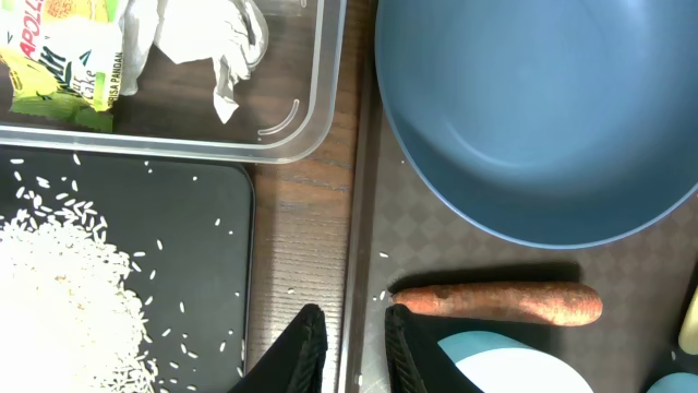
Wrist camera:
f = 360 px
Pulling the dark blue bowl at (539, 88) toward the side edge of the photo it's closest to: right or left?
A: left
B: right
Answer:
B: right
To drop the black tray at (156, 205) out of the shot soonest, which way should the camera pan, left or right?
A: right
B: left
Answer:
A: right
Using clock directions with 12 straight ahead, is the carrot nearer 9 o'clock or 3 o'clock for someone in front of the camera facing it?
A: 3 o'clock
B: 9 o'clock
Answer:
B: 9 o'clock
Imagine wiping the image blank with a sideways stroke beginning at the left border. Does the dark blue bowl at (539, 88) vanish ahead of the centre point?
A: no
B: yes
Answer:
A: no
